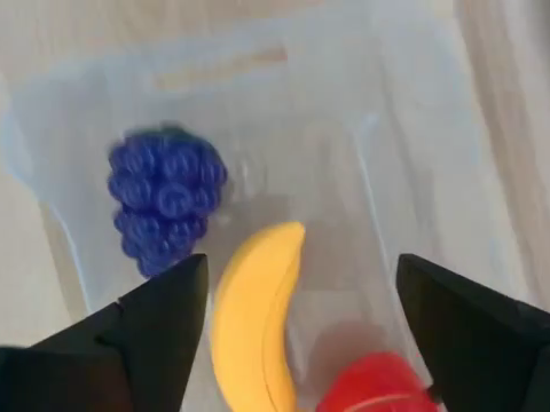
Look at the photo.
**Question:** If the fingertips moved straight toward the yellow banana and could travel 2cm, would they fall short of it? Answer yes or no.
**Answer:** yes

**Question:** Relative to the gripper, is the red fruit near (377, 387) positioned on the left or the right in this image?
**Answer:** right

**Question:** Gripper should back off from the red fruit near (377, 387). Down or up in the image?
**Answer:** up

